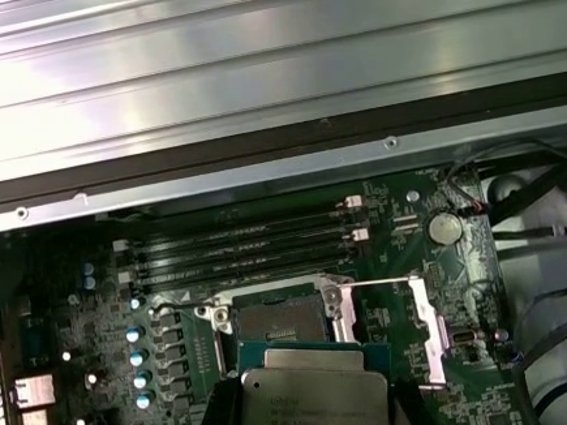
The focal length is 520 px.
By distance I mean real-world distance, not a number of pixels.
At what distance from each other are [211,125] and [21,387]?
0.669 ft

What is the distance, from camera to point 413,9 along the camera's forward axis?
0.364m

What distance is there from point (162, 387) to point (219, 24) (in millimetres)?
252

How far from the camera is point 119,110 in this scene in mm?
362

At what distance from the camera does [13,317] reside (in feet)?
1.020

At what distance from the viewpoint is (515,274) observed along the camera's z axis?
0.346 m

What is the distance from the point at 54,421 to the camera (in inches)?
12.18

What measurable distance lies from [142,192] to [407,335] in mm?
210

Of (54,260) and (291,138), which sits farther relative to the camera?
(54,260)

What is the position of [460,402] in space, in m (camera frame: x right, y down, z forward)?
(0.109, 0.117, 0.326)

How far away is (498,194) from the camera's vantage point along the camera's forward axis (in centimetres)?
35.0

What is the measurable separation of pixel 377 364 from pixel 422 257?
0.181 metres

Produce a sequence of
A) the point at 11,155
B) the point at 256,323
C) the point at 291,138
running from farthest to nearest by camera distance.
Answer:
1. the point at 11,155
2. the point at 256,323
3. the point at 291,138

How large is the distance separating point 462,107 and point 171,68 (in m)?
0.238

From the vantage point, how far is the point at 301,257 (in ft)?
1.085

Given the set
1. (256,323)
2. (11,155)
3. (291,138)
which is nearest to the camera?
(291,138)

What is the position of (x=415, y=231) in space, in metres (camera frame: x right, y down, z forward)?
(0.083, 0.012, 0.333)

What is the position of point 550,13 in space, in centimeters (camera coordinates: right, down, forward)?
(18.6, -13.8, 36.0)

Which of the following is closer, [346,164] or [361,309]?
[346,164]

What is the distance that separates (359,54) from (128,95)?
0.547ft

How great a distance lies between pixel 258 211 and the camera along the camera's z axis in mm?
334

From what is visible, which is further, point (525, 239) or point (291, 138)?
point (525, 239)

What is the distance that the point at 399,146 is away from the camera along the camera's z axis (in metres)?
0.187
